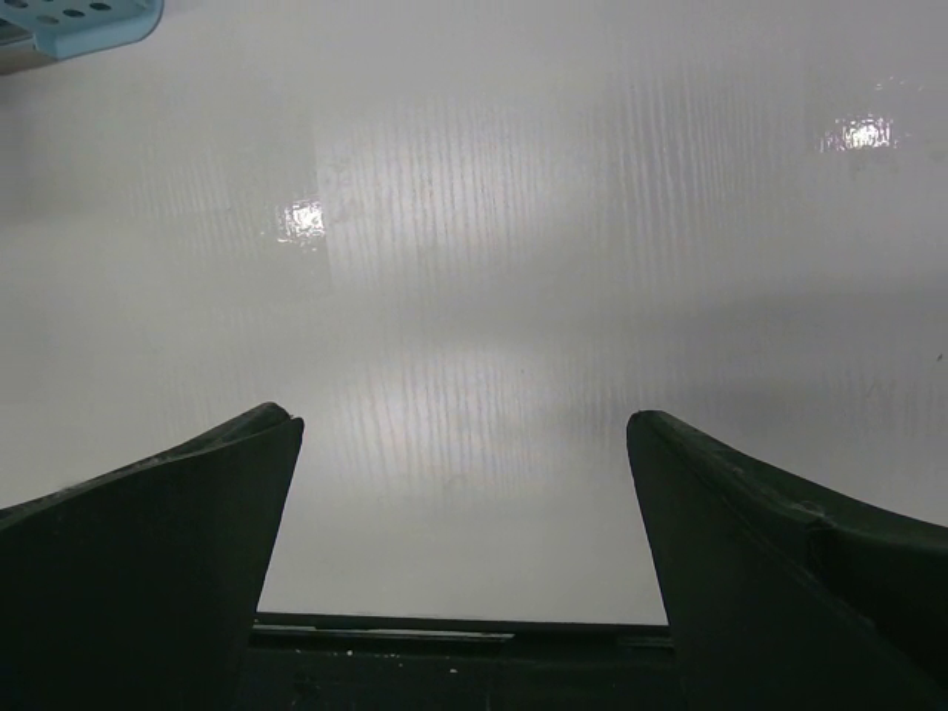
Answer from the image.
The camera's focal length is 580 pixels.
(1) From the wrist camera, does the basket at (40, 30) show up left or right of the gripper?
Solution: Left.
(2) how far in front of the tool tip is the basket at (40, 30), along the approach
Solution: 212 millimetres.
